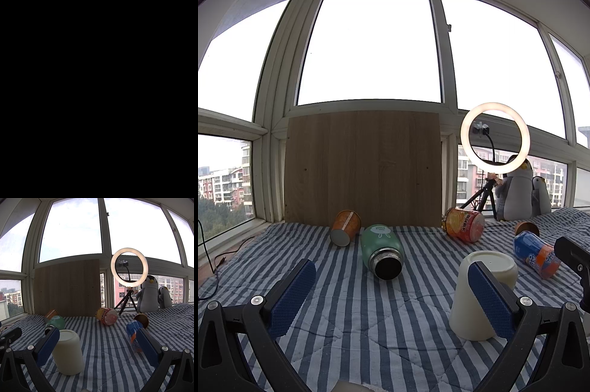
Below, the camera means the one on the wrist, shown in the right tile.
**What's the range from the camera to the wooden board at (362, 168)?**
58.6 centimeters.

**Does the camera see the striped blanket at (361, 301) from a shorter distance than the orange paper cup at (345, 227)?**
Yes.

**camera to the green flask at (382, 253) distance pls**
28.8 centimeters.

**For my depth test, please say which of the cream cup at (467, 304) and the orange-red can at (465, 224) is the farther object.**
The orange-red can.

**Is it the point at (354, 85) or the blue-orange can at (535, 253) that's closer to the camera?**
The blue-orange can at (535, 253).

